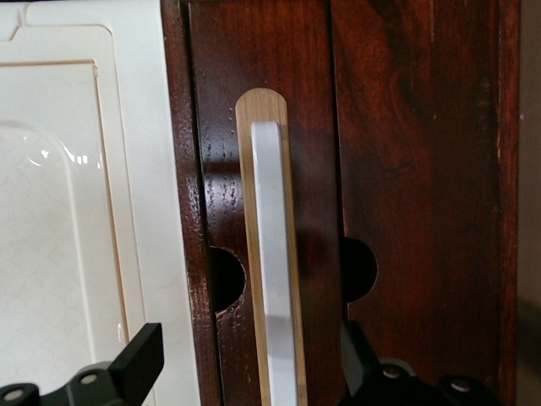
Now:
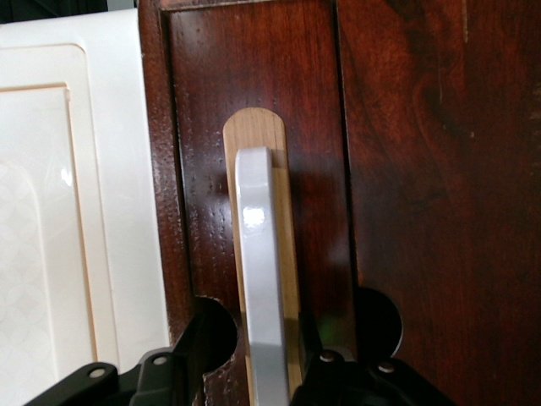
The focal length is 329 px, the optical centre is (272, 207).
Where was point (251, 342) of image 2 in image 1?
[263, 277]
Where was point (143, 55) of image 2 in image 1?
[165, 38]
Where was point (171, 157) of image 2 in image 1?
[189, 129]
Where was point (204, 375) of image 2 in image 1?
[217, 313]
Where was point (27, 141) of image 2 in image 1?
[58, 112]
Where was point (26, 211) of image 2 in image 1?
[57, 174]
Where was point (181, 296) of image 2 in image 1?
[197, 247]
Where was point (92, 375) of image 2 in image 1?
on the gripper
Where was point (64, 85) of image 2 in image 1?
[92, 61]
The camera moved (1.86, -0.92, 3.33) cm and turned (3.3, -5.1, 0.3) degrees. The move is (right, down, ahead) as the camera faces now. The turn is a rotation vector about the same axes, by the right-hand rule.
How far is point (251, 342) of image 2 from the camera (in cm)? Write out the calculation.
Match in image 1: (263, 277)
Lens distortion: small
With the camera's turn undone = (263, 277) rotated by (-3.3, 5.1, -0.3) degrees = (293, 297)
Shift in y = 297 - 342 = -45 px
Pixels from centre = 297 - 207 = 90 px
Depth = (focal length × move down - pixels from centre × move ahead) / shift = (329 × (-0.92) - 90 × 3.33) / (-45) = (-302.68 - 299.7) / (-45) = -602.38 / (-45) = 13.4 cm
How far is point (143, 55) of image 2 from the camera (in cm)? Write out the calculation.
Match in image 1: (165, 38)
Lens distortion: small
With the camera's turn undone = (165, 38) rotated by (-3.3, 5.1, -0.3) degrees = (198, 65)
Shift in x = 198 - 143 = 55 px
Pixels from centre = 198 - 272 = -74 px
Depth = (focal length × move right - pixels from centre × move ahead) / shift = (329 × 1.86 - (-74) × 3.33) / 55 = (611.94 - (-246.42)) / 55 = 858.36 / 55 = 15.6 cm
